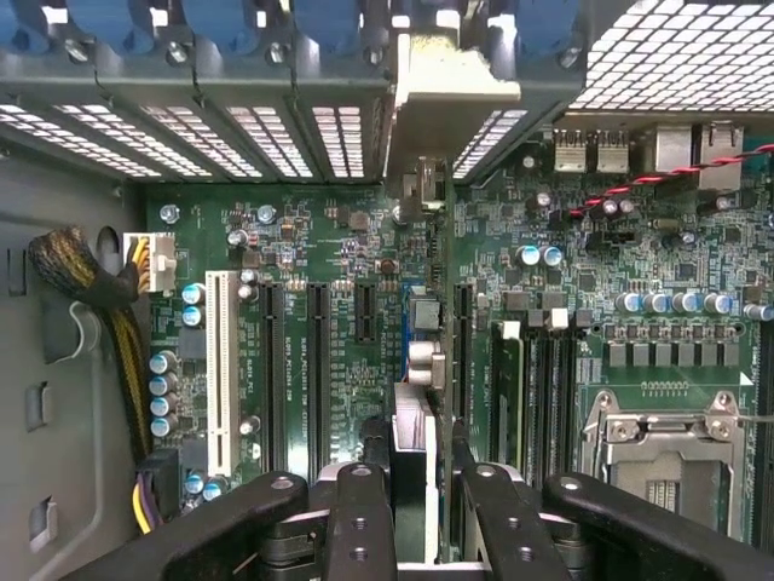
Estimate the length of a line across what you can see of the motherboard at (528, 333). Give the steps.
Real size ≈ 27.4 cm
Endpoints: (151, 314), (760, 346)
Size in pixels = √((760 - 151)² + (346 - 314)²) = 610 px
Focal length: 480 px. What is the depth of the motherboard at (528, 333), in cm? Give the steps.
Distance from the camera = focal length · real size / size in pixels = 480 · 27.4 / 610 = 21.6 cm
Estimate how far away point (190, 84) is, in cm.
9.9
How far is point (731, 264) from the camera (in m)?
0.213
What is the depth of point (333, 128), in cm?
12.9
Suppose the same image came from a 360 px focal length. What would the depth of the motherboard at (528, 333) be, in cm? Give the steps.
Distance from the camera = focal length · real size / size in pixels = 360 · 27.4 / 610 = 16.2 cm
